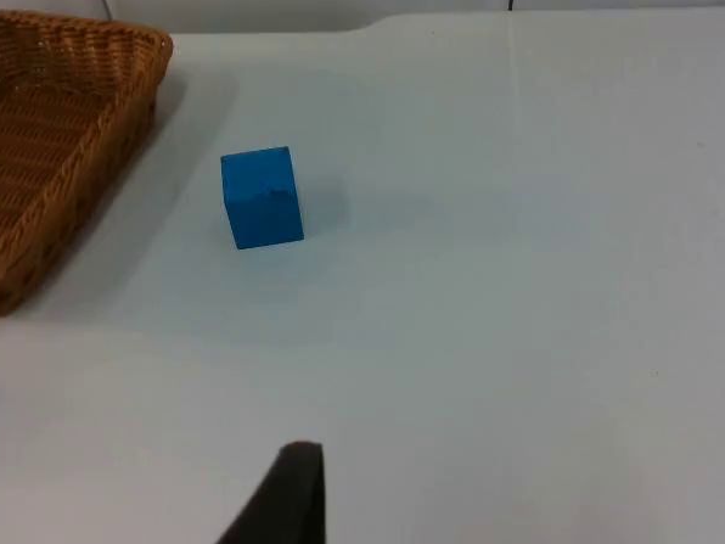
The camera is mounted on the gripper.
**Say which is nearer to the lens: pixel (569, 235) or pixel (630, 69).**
Pixel (569, 235).

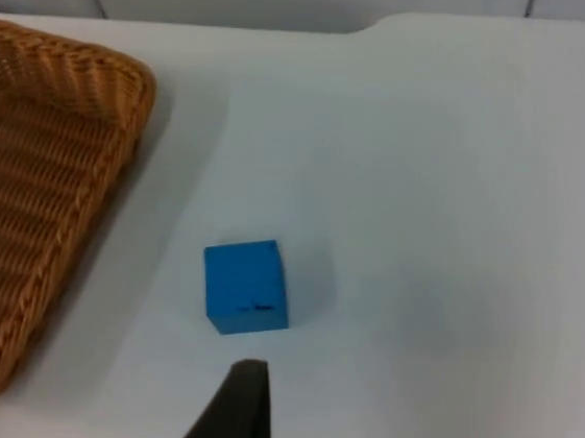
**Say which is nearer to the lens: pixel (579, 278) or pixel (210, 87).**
Pixel (579, 278).

